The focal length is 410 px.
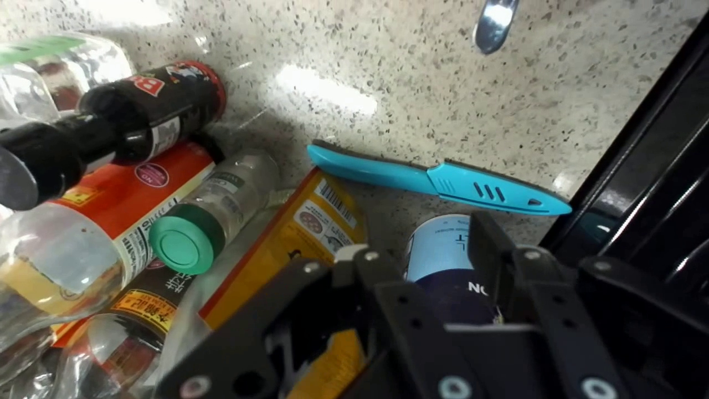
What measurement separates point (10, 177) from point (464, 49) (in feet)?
0.828

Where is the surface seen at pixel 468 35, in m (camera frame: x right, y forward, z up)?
(0.071, 0.258, 0.105)

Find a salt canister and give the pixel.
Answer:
[443, 249]

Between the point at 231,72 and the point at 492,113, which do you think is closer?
the point at 492,113

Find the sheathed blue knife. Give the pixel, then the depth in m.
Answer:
(438, 183), 0.302 m

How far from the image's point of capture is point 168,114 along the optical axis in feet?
0.805

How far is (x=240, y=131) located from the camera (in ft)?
1.063

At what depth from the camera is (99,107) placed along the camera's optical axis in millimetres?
217

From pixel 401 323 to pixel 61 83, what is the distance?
276mm

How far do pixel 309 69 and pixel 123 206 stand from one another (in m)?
0.150

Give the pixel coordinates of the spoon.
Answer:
(494, 25)

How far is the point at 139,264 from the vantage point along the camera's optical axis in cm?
24.2

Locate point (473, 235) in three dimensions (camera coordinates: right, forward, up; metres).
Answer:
(0.048, 0.169, -0.014)

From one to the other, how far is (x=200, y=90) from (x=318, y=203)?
11.1 cm

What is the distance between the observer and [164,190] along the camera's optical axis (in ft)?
0.872

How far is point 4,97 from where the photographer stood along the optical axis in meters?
0.233

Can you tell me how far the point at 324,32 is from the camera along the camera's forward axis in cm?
27.5

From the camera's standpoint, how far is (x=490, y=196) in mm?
299

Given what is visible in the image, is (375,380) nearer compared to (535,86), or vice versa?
(375,380)

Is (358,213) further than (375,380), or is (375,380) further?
(358,213)
